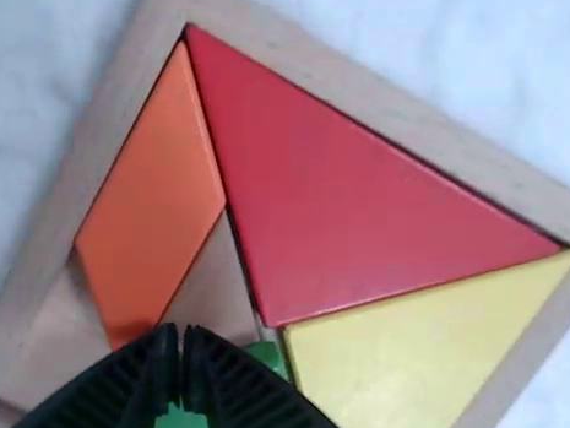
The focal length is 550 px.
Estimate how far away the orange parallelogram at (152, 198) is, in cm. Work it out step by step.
Real size ~ 2.4 cm
Edge pixels: (109, 175), (211, 229)
Apparent size = sqrt((211 - 109)**2 + (229 - 175)**2) = 115 px
Distance = focal length * real size / apparent size = 550 * 2.4 / 115 = 11.5 cm
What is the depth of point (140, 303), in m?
0.124
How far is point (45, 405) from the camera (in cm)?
9.5
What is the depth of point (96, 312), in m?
0.129
